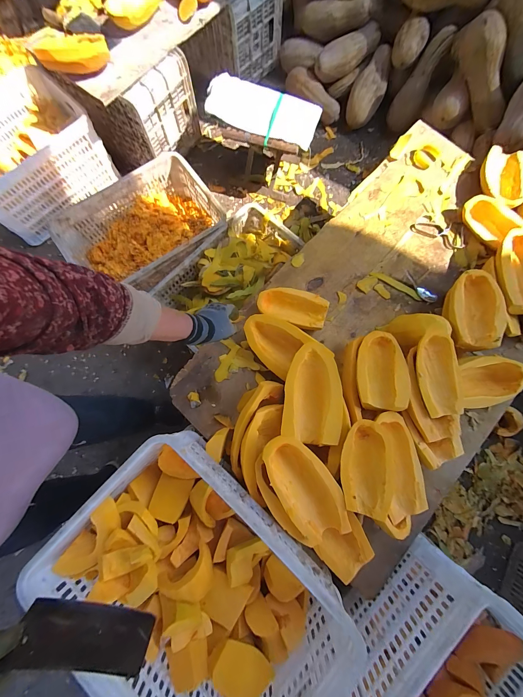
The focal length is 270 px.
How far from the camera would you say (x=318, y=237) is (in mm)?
826

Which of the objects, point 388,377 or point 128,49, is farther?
point 128,49

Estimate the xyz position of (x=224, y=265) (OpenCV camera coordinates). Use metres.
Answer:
(-0.125, -0.283, 0.928)

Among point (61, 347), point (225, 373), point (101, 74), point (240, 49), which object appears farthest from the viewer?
point (240, 49)

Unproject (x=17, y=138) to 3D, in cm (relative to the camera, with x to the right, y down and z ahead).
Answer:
(-97.0, -83.5, 109.2)

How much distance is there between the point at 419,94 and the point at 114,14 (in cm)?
116.9

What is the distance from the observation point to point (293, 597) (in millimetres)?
571

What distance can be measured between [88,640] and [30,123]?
159.2 cm

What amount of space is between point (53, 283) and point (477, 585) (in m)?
0.799

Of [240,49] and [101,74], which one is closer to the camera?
[101,74]

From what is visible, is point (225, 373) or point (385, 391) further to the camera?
point (225, 373)

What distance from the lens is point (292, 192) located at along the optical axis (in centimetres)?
124.3

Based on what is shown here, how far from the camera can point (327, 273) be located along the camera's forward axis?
0.805m

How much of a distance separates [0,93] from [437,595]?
2.144 meters

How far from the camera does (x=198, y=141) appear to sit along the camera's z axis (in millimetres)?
1260

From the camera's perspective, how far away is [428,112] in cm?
109.2

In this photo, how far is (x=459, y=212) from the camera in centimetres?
82.9

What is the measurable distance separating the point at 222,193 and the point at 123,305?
1.112m

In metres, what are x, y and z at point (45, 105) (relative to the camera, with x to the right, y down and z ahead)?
(-0.851, -0.958, 1.079)

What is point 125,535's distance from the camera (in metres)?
0.517

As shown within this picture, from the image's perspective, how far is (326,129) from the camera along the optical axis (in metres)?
1.269

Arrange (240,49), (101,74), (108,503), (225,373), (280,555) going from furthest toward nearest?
(240,49) → (101,74) → (225,373) → (108,503) → (280,555)

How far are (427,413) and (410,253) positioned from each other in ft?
1.544
